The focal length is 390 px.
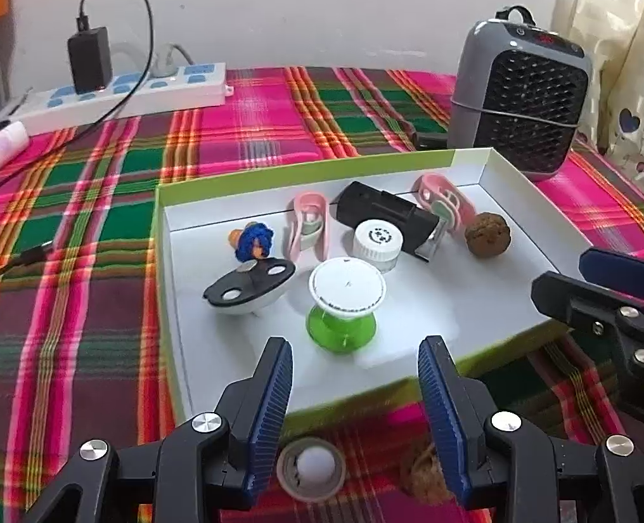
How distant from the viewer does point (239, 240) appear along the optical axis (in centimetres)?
21.2

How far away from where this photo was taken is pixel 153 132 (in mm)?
324

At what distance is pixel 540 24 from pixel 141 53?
26.50 inches

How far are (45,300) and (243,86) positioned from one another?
0.327 m

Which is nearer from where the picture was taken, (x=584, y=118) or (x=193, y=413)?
(x=193, y=413)

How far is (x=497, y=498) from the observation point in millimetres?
63

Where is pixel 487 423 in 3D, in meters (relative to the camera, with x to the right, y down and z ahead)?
(0.036, 0.036, 0.076)

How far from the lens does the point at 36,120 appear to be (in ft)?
1.033

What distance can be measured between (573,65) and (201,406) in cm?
33.2

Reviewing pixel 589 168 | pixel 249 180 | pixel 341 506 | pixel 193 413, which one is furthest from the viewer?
pixel 589 168

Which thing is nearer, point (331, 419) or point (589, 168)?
point (331, 419)

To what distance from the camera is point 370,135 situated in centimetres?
34.0

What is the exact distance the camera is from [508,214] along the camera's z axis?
268mm

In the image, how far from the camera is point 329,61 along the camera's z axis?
20.98 inches

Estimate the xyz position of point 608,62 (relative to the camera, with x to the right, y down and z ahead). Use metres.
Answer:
(0.530, -0.372, 0.512)

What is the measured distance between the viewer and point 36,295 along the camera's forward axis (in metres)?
0.189

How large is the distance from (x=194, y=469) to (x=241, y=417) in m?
0.019

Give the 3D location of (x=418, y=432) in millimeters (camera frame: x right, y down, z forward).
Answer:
(41, 75, 156)

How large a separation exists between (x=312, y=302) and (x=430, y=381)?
109 mm

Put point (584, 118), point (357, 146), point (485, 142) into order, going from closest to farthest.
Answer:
point (485, 142), point (357, 146), point (584, 118)

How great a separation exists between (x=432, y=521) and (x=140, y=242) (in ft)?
0.712

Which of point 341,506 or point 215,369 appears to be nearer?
point 341,506

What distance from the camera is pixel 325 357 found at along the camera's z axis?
18.1cm
